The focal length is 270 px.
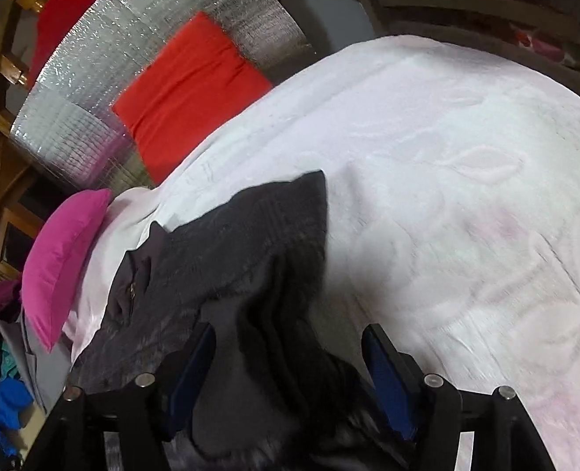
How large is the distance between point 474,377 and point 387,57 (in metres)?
0.417

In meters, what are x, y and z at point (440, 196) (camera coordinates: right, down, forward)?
(0.108, -0.030, 0.173)

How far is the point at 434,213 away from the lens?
17.0cm

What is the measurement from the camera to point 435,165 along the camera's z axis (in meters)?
0.189

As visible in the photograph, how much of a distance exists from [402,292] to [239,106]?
571mm

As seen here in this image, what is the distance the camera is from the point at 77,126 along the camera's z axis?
0.673 m

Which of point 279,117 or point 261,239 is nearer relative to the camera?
point 261,239

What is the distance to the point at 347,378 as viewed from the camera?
5.32 inches

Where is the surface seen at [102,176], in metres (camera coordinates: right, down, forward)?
(-0.708, -0.238, 0.838)

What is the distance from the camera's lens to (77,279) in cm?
49.2

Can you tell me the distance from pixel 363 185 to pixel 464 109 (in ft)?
0.435

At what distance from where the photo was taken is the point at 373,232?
193 mm

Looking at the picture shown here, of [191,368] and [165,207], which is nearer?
[191,368]

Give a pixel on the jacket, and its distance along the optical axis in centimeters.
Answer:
(237,244), 20.8 centimeters

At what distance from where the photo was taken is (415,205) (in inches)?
7.18

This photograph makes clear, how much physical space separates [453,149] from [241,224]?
188 mm

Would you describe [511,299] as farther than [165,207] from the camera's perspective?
No

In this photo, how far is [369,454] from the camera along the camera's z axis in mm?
98
